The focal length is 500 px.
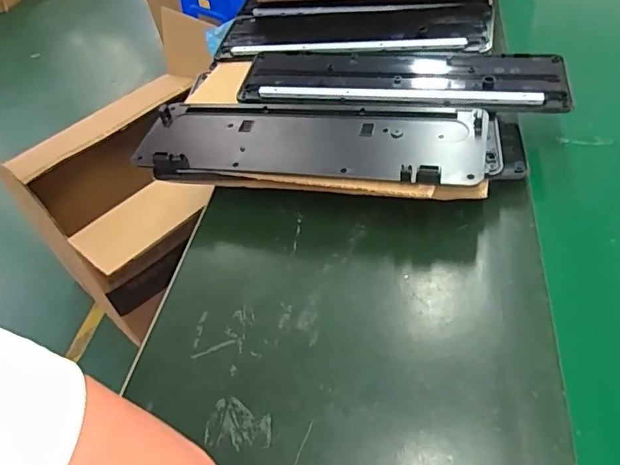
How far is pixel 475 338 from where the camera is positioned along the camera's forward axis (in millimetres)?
397

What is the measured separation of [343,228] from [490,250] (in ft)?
0.462

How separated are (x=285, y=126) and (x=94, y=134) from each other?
798mm

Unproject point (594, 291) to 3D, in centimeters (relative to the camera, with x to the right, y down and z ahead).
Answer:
(25.2, 5.2, 44.0)

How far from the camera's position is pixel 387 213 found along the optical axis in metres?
0.499

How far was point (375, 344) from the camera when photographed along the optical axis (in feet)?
1.336

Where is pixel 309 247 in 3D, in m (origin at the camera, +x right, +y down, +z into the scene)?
(0.000, 0.014, 0.490)

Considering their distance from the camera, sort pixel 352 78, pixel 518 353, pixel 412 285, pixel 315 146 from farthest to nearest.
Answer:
pixel 352 78 → pixel 315 146 → pixel 412 285 → pixel 518 353

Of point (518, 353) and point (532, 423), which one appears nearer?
point (532, 423)

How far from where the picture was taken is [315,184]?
47.7cm

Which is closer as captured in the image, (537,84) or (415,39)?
(537,84)

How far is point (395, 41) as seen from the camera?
0.612 metres

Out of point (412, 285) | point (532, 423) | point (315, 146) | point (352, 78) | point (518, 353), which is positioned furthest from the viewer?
point (352, 78)

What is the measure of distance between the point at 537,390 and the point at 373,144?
0.857 feet

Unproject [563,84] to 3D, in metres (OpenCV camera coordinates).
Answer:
(0.270, -0.158, 0.527)

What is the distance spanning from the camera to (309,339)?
0.414 metres

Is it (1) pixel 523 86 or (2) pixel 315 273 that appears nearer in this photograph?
(2) pixel 315 273

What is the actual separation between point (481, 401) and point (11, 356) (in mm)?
299

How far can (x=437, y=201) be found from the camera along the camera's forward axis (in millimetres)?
490

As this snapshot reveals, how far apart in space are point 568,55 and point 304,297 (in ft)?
7.236

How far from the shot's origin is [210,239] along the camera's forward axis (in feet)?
1.678

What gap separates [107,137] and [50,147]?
12.7 centimetres

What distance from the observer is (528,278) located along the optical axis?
1.422 ft
